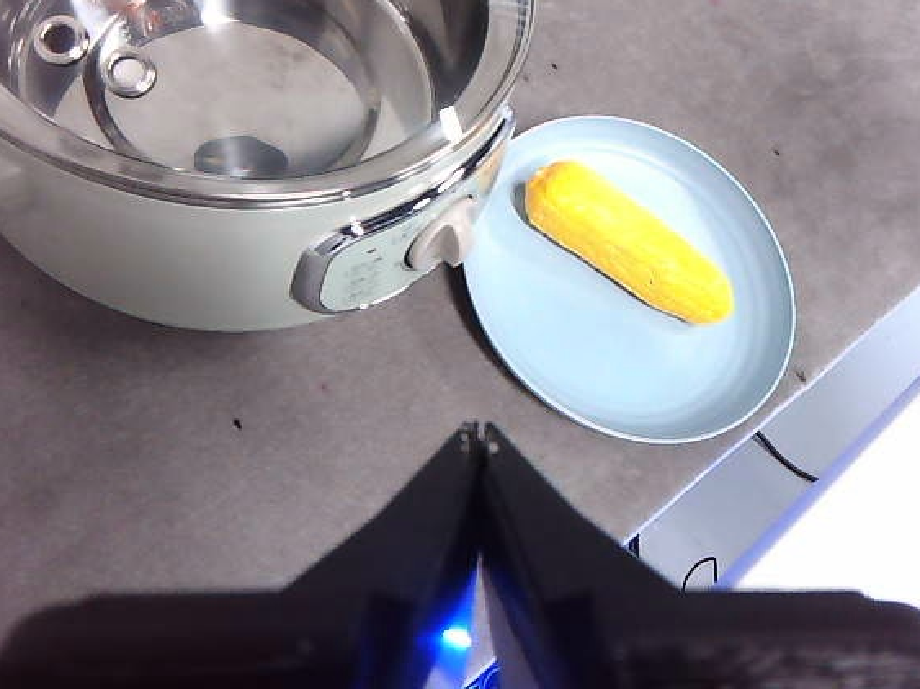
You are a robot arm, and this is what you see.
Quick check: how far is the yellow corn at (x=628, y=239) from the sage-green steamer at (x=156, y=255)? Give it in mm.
Around 242mm
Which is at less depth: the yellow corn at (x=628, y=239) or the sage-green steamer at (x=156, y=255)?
The sage-green steamer
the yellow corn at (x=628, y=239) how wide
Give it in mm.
Around 44mm
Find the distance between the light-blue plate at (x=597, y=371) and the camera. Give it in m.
Around 0.403m
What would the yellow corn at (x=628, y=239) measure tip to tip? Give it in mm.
Around 135mm
